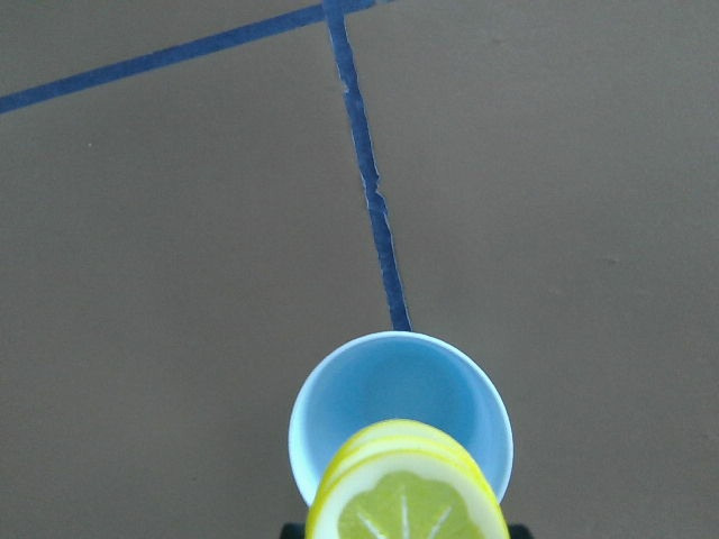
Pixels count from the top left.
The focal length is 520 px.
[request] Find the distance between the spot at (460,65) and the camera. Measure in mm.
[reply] 269
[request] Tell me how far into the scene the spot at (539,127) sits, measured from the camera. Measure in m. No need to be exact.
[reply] 0.26
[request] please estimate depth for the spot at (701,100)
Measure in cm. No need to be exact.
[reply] 25
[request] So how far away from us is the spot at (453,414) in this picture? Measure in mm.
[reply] 235
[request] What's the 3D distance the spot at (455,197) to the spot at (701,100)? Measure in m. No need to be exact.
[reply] 0.13
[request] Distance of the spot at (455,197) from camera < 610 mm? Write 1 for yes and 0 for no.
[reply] 1
